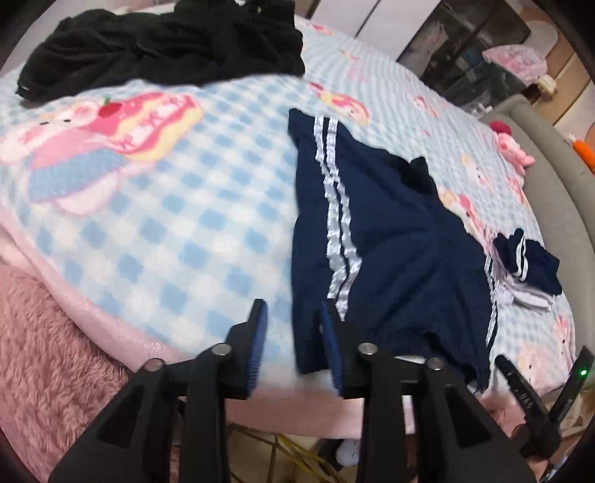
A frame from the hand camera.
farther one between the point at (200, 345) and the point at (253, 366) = The point at (200, 345)
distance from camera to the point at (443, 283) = 8.5 inches
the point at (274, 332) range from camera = 5.2 inches
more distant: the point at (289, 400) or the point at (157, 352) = The point at (289, 400)
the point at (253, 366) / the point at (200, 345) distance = 2.1 inches
